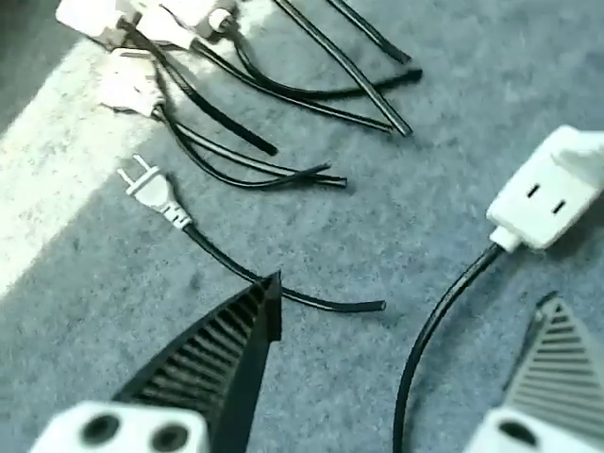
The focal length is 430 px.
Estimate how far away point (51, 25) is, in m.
0.292
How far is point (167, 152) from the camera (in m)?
0.254
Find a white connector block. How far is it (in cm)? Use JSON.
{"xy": [92, 18], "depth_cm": 25.1}
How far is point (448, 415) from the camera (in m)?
0.202
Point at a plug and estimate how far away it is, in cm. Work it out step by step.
Pixel: (152, 189)
Edge pixels: (147, 205), (166, 178)
Apparent size = sqrt((166 - 147)**2 + (205 - 178)**2) = 33 px
Actual size ~ 1.9 cm
Distance from the camera = focal length * actual size / apparent size = 430 * 1.9 / 33 = 24.8 cm
